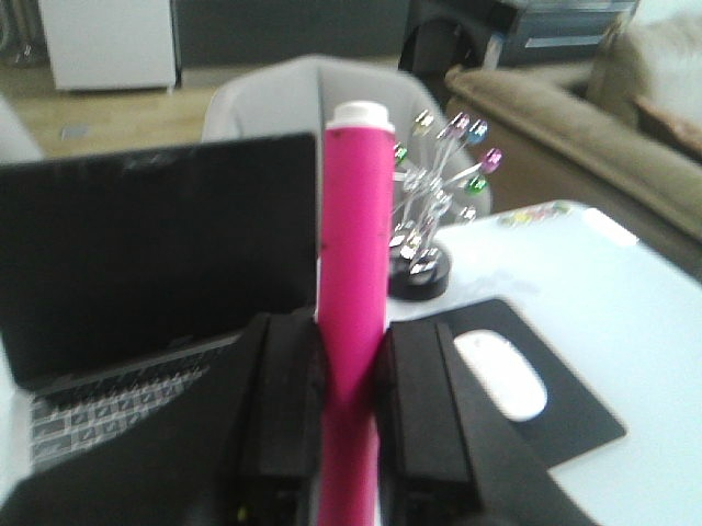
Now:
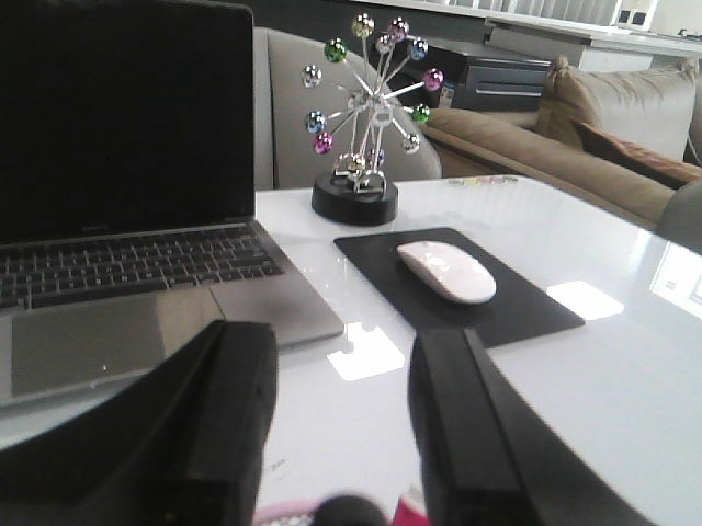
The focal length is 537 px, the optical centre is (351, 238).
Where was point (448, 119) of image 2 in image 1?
[494, 86]
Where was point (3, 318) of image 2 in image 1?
hidden
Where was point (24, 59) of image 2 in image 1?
[112, 220]
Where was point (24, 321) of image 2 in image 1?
hidden
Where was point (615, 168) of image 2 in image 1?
[670, 157]
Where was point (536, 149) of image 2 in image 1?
[587, 130]
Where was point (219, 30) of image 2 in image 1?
[285, 159]
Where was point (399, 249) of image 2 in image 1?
[454, 347]
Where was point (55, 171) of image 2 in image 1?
[145, 304]
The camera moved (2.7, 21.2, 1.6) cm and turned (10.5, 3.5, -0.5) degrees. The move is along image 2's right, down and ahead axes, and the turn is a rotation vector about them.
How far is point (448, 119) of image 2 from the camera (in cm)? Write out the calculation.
Match in image 1: (494, 86)
Lens distortion: small
Without the rotation = (494, 86) rotated by (-10.5, -3.5, 0.5) degrees = (456, 191)
Shift in y = 191 - 119 = 72 px
Pixels from centre = 191 - 238 = -47 px
Depth = (focal length * move down - pixels from centre * move ahead) / shift = (537 * 21.2 - (-47) * 1.6) / 72 = (11384.4 - (-75.2)) / 72 = 11459.6 / 72 = 159.2 cm
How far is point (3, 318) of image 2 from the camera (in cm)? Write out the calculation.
Match in image 1: hidden, so can't triangulate
Depth by eye: about 37.4 cm
